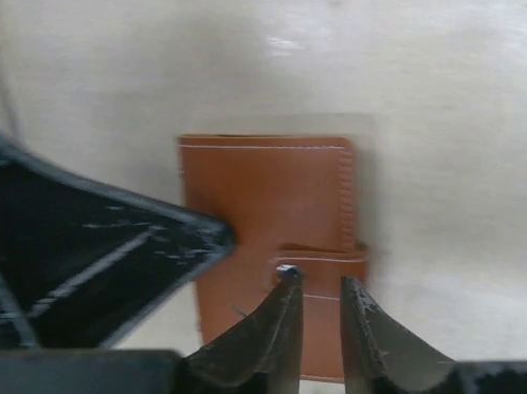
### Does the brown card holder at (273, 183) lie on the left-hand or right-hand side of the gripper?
Left.

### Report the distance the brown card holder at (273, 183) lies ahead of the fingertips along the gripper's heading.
46mm.

